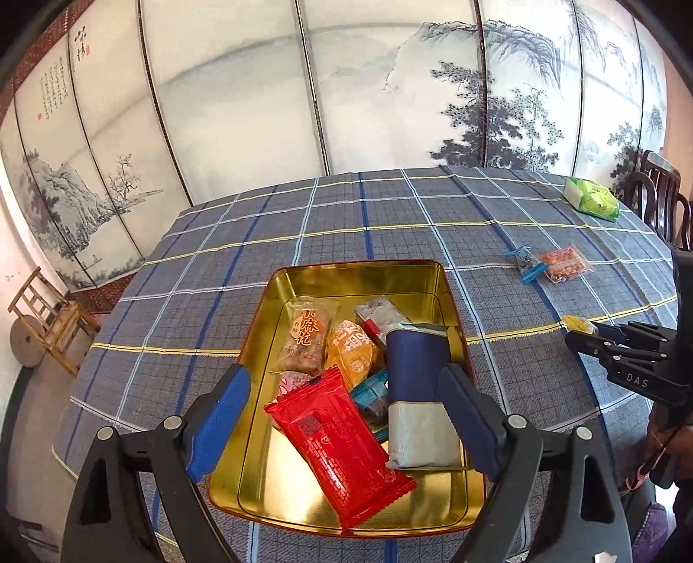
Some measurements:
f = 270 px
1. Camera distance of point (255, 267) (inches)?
14.4 in, roughly.
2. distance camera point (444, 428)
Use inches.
Looks like 6.3 in.
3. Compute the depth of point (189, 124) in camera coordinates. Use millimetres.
Roughly 587 mm.
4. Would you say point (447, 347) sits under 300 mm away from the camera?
Yes.
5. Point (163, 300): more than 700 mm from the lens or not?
No.
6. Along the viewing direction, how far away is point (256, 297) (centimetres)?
31.9 cm or so.
